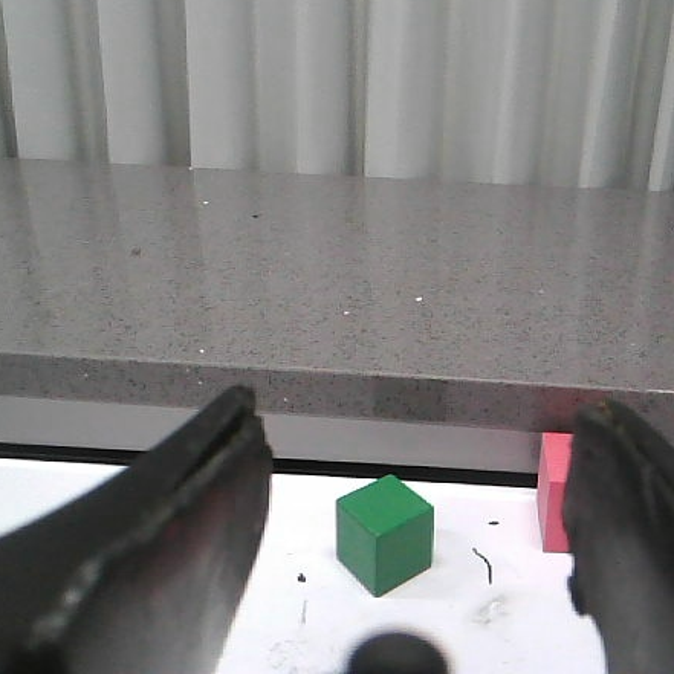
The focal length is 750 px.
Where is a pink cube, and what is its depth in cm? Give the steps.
Location: (555, 451)
Opposite edges: (551, 551), (555, 433)
Span in pixels = √((555 - 551)² + (551 - 433)²) = 118 px
True span ≈ 8.2 cm
Distance from the camera = focal length × true span / span in pixels = 750 × 8.2 / 118 = 52.1 cm
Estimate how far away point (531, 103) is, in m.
1.138
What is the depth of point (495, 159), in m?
1.161
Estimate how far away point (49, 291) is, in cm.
70.9
